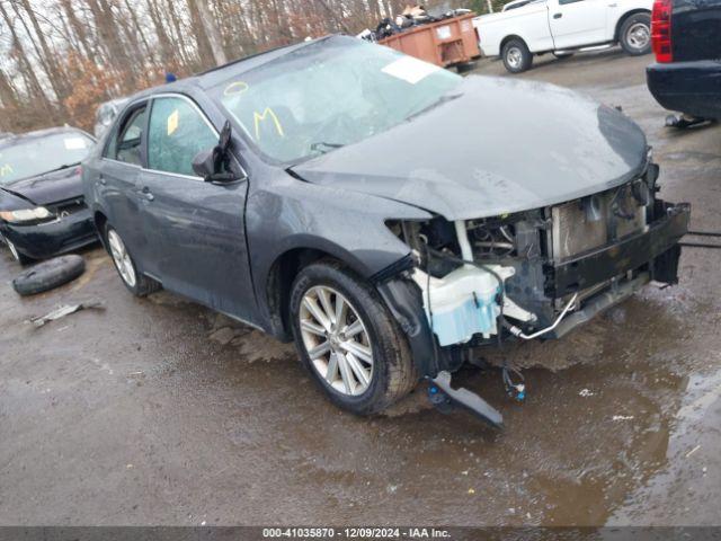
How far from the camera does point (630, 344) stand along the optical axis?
3428mm

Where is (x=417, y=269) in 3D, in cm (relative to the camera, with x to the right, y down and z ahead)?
(25, 0, 280)

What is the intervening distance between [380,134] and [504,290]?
3.92 ft

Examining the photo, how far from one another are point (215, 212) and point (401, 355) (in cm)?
143

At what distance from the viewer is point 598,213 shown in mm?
2961

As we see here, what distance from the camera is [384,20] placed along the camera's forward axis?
1731cm

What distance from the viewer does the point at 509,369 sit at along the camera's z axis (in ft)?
11.1

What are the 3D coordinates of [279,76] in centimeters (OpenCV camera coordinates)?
(-50, -121, 403)

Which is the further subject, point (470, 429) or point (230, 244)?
point (230, 244)

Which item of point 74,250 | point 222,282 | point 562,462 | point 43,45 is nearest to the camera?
point 562,462

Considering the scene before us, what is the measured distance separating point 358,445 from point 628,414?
4.08 ft

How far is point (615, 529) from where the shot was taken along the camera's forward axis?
7.69 ft

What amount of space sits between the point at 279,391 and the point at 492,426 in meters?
1.43

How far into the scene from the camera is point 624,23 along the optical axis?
12539 millimetres

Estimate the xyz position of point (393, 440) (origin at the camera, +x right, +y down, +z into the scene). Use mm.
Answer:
(159, 809, 3082)

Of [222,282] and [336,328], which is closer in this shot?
[336,328]

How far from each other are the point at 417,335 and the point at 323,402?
3.12 feet

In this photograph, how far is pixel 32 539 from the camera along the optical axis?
3.00 metres

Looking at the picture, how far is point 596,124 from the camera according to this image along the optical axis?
11.0 ft

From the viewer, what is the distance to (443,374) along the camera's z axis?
9.48 feet

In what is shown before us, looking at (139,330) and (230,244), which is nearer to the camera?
(230,244)

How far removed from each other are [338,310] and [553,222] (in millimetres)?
1084

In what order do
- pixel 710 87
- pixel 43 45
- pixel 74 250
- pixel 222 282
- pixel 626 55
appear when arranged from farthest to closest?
1. pixel 43 45
2. pixel 626 55
3. pixel 74 250
4. pixel 710 87
5. pixel 222 282
